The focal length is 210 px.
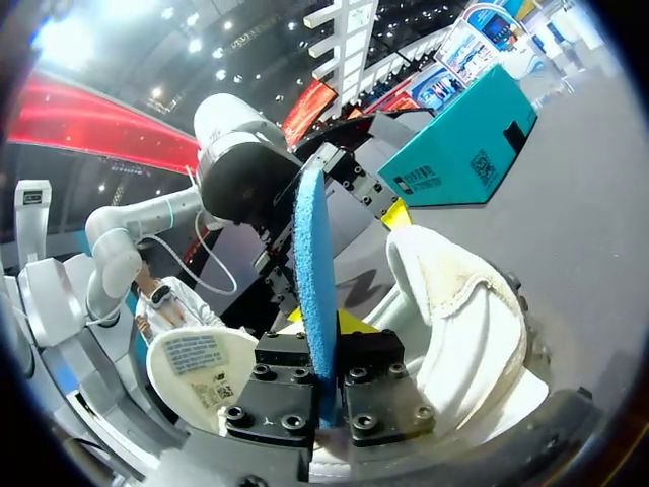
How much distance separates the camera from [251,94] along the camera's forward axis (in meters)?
4.76

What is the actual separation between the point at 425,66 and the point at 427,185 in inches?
329.68

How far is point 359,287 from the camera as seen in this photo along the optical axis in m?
0.42

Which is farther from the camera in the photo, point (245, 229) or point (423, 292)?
point (245, 229)

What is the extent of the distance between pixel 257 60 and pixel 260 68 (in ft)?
0.90

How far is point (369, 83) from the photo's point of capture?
6003 millimetres

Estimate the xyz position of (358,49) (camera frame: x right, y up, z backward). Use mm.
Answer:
(930, 5884, -4945)

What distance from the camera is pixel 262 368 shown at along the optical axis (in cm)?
6.6

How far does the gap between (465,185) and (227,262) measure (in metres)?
2.85

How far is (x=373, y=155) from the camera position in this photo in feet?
8.17

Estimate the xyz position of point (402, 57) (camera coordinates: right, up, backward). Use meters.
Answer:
(2.545, 6.170, -5.323)

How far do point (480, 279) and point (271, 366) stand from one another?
82mm

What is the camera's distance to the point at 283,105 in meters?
5.48

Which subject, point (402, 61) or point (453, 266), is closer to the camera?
point (453, 266)

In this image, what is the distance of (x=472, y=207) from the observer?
0.29m

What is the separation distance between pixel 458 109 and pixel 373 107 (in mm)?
7207

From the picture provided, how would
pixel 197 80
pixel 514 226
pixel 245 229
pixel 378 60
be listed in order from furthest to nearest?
1. pixel 378 60
2. pixel 197 80
3. pixel 245 229
4. pixel 514 226

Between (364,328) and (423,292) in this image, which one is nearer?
(423,292)

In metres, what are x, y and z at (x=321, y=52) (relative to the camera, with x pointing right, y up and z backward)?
(-0.211, 5.228, -4.572)

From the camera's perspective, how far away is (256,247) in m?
2.61

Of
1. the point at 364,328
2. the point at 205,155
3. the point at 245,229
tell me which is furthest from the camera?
the point at 245,229

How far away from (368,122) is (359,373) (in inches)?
111.00

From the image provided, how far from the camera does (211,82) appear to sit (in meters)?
3.78
